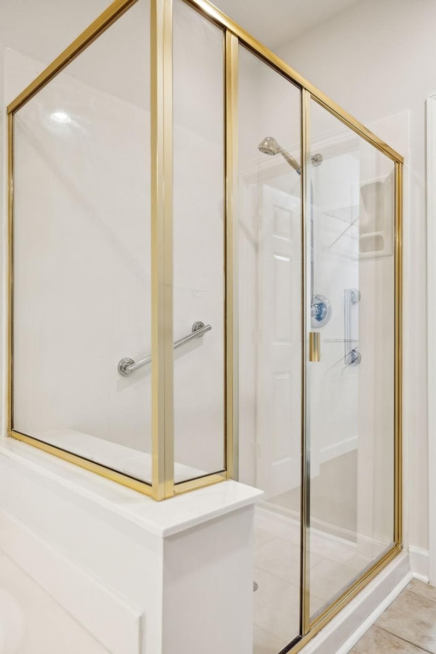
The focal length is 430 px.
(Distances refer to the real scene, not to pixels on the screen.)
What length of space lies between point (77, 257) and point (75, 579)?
0.87 metres

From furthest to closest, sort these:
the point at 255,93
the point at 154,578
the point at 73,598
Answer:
the point at 255,93, the point at 73,598, the point at 154,578

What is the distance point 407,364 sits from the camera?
2.01 metres

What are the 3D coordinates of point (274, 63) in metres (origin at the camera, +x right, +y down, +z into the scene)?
(0.17, -0.78, 1.26)

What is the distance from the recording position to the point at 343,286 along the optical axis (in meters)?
1.71

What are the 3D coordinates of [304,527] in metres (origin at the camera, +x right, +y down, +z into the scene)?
(0.29, 0.67, 1.42)

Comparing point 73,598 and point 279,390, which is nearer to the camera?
point 73,598

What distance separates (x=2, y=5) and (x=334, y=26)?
1.67m

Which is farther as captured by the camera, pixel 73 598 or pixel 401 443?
pixel 401 443

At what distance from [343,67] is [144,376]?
2.12 m

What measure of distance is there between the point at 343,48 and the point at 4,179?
1.87 meters

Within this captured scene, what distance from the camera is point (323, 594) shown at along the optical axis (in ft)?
4.79

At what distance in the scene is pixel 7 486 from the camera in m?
1.28

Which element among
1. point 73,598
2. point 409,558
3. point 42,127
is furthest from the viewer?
point 409,558

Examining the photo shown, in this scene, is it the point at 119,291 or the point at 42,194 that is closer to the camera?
the point at 119,291

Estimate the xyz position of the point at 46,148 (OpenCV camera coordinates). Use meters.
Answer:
(-0.56, -0.58, 1.40)

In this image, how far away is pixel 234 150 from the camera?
1110 mm

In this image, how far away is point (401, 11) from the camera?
2064 mm

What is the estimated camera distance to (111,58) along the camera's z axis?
115cm

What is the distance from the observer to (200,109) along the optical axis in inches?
40.6

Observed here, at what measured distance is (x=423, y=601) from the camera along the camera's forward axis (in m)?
1.77

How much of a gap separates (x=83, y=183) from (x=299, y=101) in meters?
0.75

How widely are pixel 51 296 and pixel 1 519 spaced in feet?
2.29
